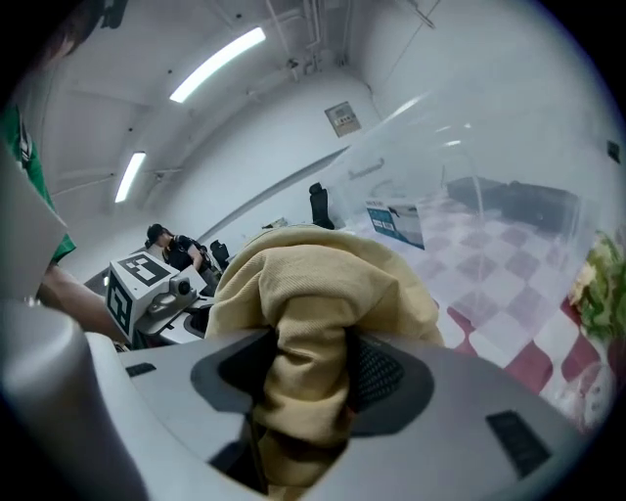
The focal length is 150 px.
Measured in 3D, the distance from the point at x=338, y=146 to the point at x=350, y=196 is 8.4 feet.
In this image, the depth of the point at x=445, y=233 is roughly 1.1 feet.
Measured point to point, the point at x=445, y=233 and the point at x=248, y=158 are 10.2 feet apart.
Measured from the camera, the point at x=206, y=200 is 9.2 feet away.
The camera is separated from the point at x=271, y=141 by 7.3 feet.
Of the point at x=338, y=146 and the point at x=208, y=188, the camera is closer to the point at x=338, y=146.
The point at x=248, y=158 lies at roughly 7.8 feet from the camera.
From the viewpoint of this photo, the point at x=350, y=196 is 1.1 feet away.
